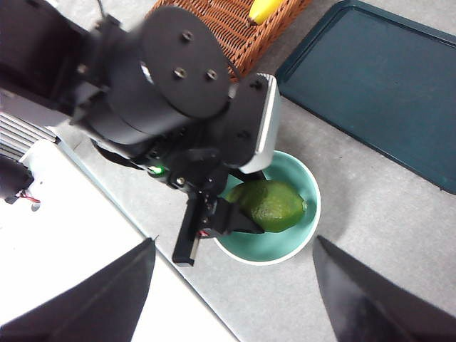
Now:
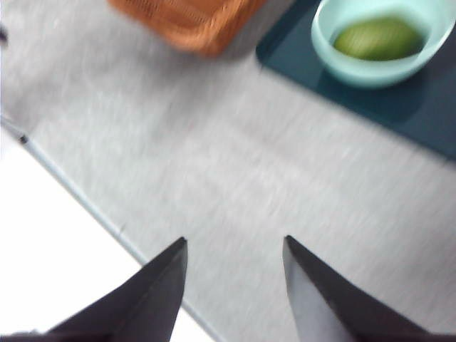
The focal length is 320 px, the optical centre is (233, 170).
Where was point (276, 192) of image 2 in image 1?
hidden
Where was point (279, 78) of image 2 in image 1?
[294, 106]
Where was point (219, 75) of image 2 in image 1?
hidden
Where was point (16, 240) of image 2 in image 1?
[66, 245]
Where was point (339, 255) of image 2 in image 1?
hidden
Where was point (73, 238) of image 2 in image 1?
[115, 245]
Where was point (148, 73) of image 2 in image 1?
hidden
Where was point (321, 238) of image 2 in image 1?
hidden
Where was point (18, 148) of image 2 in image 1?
[66, 163]
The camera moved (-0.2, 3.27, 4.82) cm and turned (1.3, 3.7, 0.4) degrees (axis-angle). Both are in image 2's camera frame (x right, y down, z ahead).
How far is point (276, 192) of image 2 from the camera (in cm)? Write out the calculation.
Match in image 1: hidden, so can't triangulate
Depth by eye ~ 32.2 cm
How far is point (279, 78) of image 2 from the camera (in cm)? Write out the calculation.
Match in image 1: (294, 106)
Lens distortion: small
With the camera's turn undone = (294, 106) rotated by (-1.3, -3.7, -0.4) degrees = (272, 114)
Disparity in y = 114 - 78 = 36 px
Pixels from centre = 114 - 170 = -56 px
Depth = (focal length * move down - pixels from centre * move ahead) / disparity = (320 * 3.27 - (-56) * 4.82) / 36 = (1046.4 - (-269.92)) / 36 = 1316.32 / 36 = 36.6 cm
